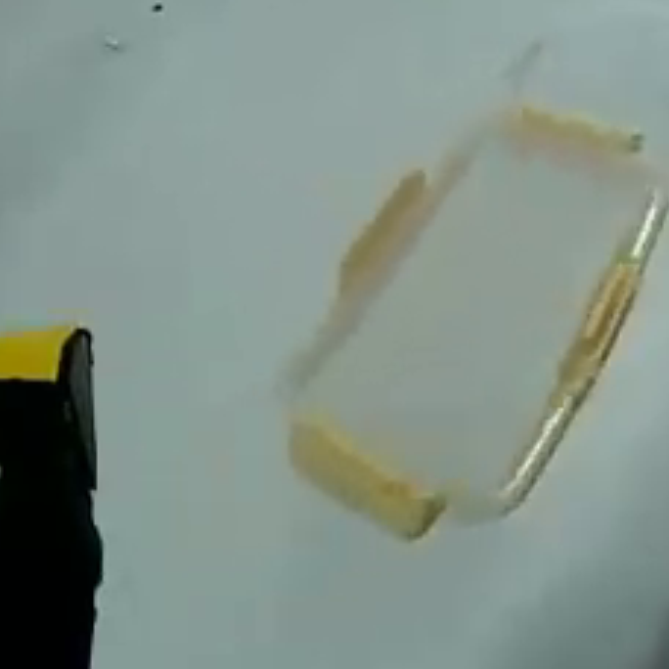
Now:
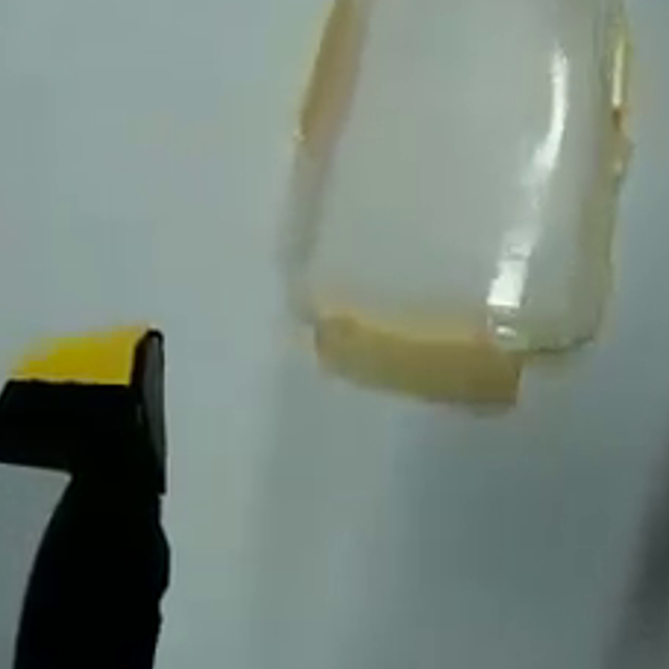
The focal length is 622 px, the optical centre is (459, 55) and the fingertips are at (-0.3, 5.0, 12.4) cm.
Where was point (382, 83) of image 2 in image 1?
[423, 262]
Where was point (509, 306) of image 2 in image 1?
[446, 466]
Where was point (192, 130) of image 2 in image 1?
[266, 250]
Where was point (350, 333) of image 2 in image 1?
[315, 440]
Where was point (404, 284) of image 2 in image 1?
[370, 424]
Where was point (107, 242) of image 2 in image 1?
[169, 309]
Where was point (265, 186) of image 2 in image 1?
[302, 313]
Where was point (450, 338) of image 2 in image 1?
[391, 473]
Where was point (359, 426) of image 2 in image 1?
[309, 517]
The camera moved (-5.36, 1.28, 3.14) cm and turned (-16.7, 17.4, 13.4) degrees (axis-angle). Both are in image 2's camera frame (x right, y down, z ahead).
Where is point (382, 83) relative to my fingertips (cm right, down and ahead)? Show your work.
Match in image 1: (423, 262)
Lens distortion: small
Without the rotation = (423, 262) rotated by (16.7, -17.4, -13.4) degrees = (261, 105)
Shift in x = 261 − 382 = -121 px
Pixels from centre = 261 − 459 = -198 px
Depth = (focal length × move right − pixels from centre × move ahead) / shift = (622 × (-5.36) − (-198) × 3.14) / (-121) = (-3333.92 − (-621.72)) / (-121) = -2712.2 / (-121) = 22.4 cm
Right of the camera = (x − centre x) × depth / focal length = (382 − 459) × 22.4 / 622 = -2.8 cm
Down from the camera = (y − centre y) × depth / focal length = (83 − 55) × 22.4 / 622 = 1.0 cm
Offset = (right, down, depth) − fingertips = (-2.8, 1.0, 22.4) − (-0.3, 5.0, 12.4) = (-2.5, -4.0, 10.0) cm
If I closed now, would that point be between the fingertips? no
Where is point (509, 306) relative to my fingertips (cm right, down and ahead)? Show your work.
Match in image 1: (446, 466)
Lens distortion: too large to triangulate
Depth ≈ 18.4 cm
Right of the camera ≈ 1.6 cm
Down from the camera ≈ 7.9 cm
Offset = (right, down, depth) − fingertips = (1.6, 7.9, 18.4) − (-0.3, 5.0, 12.4) = (1.9, 2.9, 6.0) cm
If I closed now, would that point be between the fingertips? no
